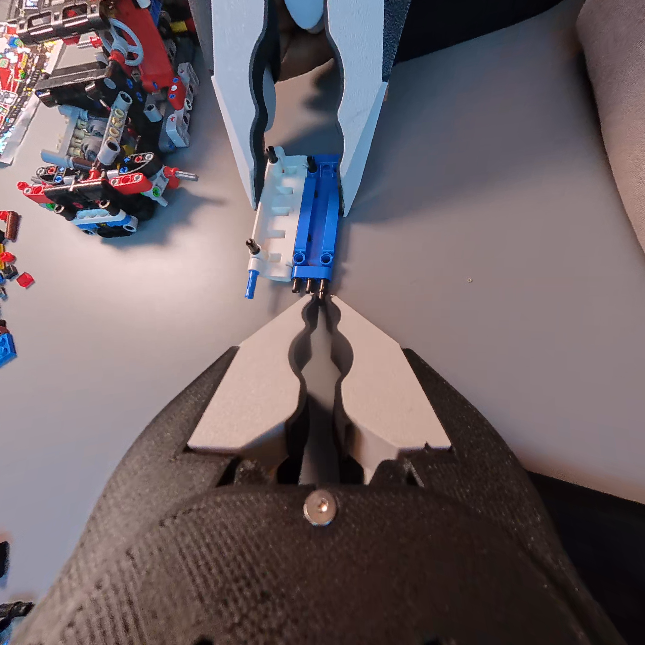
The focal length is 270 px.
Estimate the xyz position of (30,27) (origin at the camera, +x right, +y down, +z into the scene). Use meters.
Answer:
(-0.173, -0.175, 0.161)

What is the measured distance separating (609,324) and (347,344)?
0.447ft

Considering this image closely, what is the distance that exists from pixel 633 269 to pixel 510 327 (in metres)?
0.069

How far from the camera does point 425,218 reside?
163 mm

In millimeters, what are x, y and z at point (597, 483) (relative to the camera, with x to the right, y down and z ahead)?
(117, 69, 116)

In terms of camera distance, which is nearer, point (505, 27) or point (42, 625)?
point (42, 625)

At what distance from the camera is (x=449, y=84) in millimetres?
188

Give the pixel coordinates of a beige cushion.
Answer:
(614, 139)

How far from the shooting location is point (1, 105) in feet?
0.809

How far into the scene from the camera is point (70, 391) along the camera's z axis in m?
0.164

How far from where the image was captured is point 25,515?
0.147 metres

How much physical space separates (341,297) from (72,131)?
20.7 cm

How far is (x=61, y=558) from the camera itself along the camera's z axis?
0.138 metres

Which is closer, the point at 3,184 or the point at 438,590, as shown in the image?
the point at 438,590

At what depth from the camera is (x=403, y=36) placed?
0.623 ft

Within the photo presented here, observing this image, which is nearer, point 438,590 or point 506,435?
point 438,590

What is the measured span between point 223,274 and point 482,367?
0.157m

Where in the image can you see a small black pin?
(321, 289)

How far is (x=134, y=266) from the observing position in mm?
184
